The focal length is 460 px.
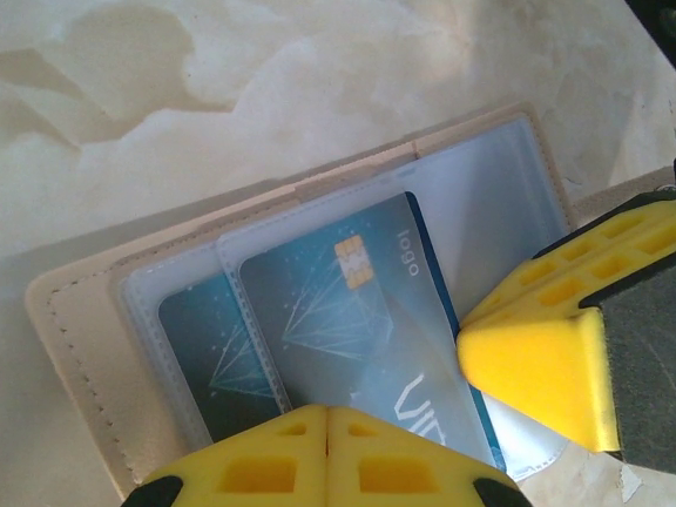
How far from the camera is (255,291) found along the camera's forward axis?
10.0cm

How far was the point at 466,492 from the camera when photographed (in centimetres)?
6.0

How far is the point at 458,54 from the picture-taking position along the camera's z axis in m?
0.15

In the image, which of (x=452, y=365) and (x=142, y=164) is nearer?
(x=142, y=164)

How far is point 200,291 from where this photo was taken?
9.5cm

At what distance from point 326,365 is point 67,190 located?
2.51 inches

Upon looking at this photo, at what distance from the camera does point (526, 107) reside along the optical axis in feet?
0.57

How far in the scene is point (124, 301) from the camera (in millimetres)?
88

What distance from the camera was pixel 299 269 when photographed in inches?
4.14

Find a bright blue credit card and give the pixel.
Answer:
[342,317]

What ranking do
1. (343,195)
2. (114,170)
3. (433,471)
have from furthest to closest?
(343,195) → (114,170) → (433,471)

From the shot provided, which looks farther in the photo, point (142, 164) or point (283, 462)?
point (142, 164)

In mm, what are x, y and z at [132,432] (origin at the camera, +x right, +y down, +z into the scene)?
(-39, 34, 85)

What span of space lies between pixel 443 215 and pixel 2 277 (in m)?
0.11

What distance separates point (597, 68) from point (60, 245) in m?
0.22

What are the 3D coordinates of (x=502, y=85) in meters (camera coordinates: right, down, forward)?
(0.059, -0.060, 0.166)

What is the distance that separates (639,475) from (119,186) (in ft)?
0.68

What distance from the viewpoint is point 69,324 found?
0.270 ft
